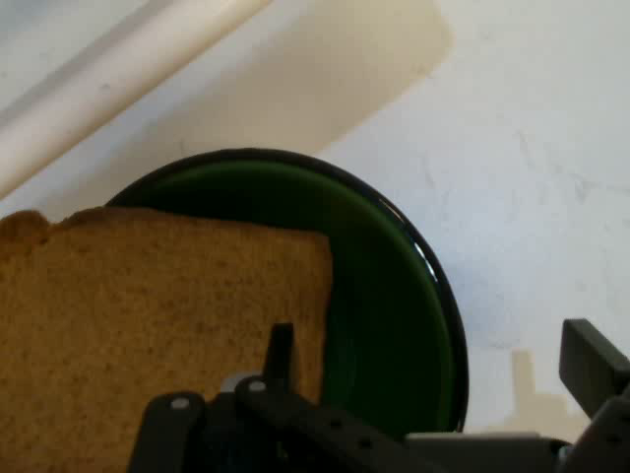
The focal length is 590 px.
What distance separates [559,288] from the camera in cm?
24.7

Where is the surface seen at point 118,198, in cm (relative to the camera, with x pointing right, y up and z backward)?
(-7.5, 1.4, -22.8)

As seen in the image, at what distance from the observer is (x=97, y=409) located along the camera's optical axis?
0.660 ft

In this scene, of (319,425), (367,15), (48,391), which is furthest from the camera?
(367,15)

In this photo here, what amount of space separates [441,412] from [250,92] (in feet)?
0.55

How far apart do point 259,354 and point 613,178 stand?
0.533 ft

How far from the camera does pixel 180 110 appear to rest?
0.931 feet

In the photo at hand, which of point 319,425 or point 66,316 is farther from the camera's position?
point 66,316

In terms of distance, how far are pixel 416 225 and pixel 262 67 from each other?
0.10m

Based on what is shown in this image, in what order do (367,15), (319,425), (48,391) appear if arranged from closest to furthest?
(319,425) → (48,391) → (367,15)

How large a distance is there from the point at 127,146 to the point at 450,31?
0.16 metres

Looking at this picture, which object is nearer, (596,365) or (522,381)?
(596,365)

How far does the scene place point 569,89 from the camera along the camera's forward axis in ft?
0.85

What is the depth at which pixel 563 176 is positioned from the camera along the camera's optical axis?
0.25 meters

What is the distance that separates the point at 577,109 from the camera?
0.26 meters

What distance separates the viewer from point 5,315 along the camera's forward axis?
196 millimetres

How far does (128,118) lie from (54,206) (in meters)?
0.06

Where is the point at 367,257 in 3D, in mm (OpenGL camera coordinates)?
(19, -8, -221)

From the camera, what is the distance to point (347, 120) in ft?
0.89

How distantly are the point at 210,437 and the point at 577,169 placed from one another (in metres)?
0.20

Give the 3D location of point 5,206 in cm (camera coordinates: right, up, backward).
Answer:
(-15.0, 1.4, -29.1)

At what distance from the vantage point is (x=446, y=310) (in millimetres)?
196
